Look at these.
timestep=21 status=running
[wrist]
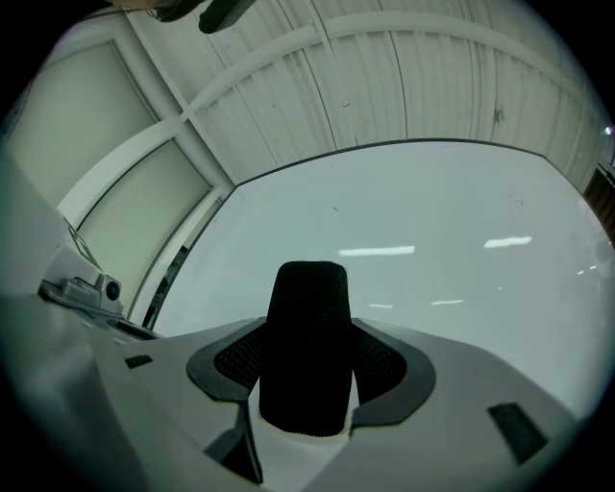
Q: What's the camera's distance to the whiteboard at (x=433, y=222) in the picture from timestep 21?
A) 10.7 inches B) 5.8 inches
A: B) 5.8 inches
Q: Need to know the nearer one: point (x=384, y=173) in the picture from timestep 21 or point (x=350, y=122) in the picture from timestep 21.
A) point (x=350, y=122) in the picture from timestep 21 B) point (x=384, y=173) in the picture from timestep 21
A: B) point (x=384, y=173) in the picture from timestep 21
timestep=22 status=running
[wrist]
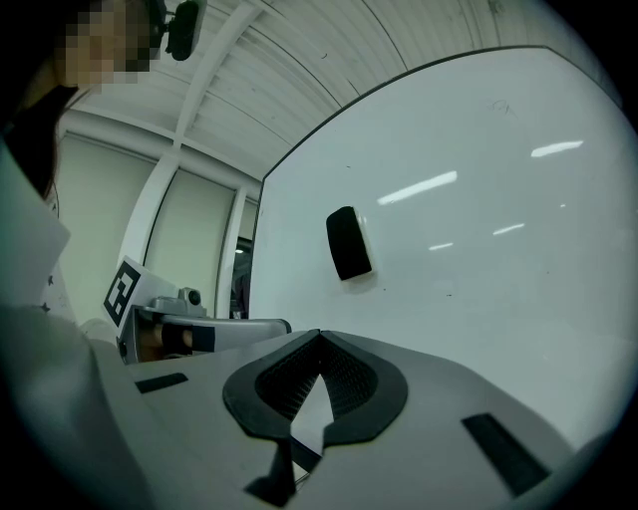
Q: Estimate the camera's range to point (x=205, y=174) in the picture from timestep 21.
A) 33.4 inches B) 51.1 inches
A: B) 51.1 inches
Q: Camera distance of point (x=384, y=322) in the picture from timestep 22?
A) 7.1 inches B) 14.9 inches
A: A) 7.1 inches
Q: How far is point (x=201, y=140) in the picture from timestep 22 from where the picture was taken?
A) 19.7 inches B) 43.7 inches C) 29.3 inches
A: B) 43.7 inches
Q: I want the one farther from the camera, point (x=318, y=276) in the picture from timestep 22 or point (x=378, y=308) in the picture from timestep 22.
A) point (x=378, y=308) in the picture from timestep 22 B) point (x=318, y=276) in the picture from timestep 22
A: B) point (x=318, y=276) in the picture from timestep 22
